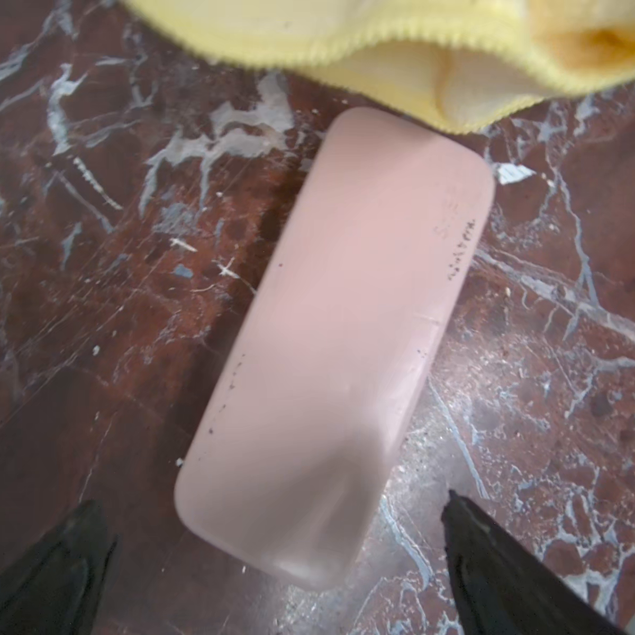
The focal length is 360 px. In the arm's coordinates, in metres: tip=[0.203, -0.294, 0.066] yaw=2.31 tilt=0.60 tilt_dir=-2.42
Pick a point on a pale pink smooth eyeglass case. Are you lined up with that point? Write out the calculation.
Pale pink smooth eyeglass case: pixel (302, 428)
Spot straight below the gripper: (274, 483)
Offset right in the picture ≈ 0.010 m
Offset up in the picture ≈ 0.017 m
Picture right, in the arm's axes = (cos(yaw), sin(yaw)) = (cos(2.31), sin(2.31)) = (-0.674, 0.739)
Picture up, in the arm's axes = (-sin(yaw), cos(yaw)) = (-0.739, -0.674)
Move = offset right · picture right + offset up · picture up = 0.010 · (-0.674, 0.739) + 0.017 · (-0.739, -0.674) = (-0.019, -0.004) m
Goal = tip + move = (0.203, -0.294) + (-0.019, -0.004) = (0.184, -0.298) m
Distance to move = √((-0.019)² + (-0.004)²) = 0.019 m
Lined up (within 0.02 m)? 0.019 < 0.02, so yes
